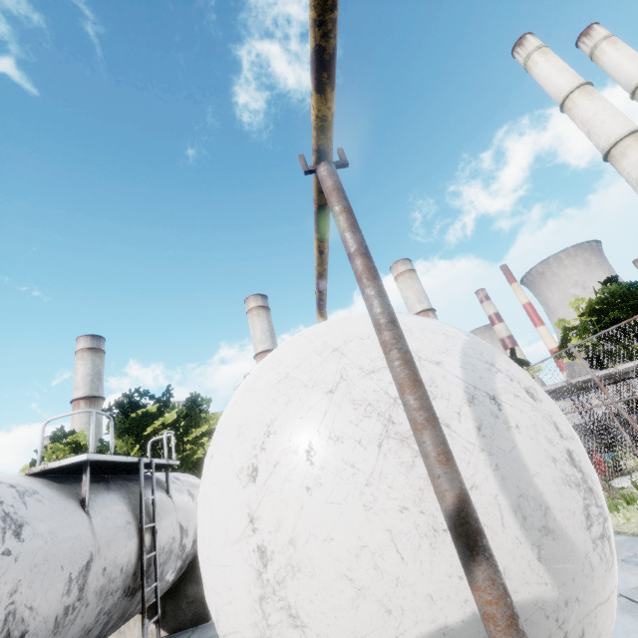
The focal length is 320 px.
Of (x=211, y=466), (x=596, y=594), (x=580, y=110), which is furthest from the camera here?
(x=580, y=110)

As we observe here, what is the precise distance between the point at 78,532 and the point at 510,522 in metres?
6.10

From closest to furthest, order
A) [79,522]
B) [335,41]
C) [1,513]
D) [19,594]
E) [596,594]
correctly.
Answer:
[335,41] < [596,594] < [19,594] < [1,513] < [79,522]

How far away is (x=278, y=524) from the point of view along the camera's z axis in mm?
1819

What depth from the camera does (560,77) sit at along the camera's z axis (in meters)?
26.7

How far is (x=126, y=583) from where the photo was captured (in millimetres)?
5766

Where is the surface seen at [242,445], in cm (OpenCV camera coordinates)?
(-53, 88, 222)

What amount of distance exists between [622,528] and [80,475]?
11.5 m

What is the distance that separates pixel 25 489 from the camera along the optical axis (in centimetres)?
465

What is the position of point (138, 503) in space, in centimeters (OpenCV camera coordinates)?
(-384, 392, 677)

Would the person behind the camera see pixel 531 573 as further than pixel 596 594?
No

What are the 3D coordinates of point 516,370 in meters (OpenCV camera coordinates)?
(1.54, 0.40, 2.48)

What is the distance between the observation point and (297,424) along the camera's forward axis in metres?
2.05

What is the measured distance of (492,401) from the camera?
203 centimetres

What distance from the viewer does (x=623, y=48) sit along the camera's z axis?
28.2 meters

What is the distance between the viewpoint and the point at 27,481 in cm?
491

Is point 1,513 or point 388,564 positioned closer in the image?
point 388,564

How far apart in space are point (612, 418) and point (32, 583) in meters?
16.4

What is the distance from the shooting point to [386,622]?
5.06 ft

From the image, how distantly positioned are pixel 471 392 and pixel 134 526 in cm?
718

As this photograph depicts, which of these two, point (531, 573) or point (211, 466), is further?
point (211, 466)

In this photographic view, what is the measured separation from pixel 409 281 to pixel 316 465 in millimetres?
75197

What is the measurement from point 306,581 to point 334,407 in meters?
0.91
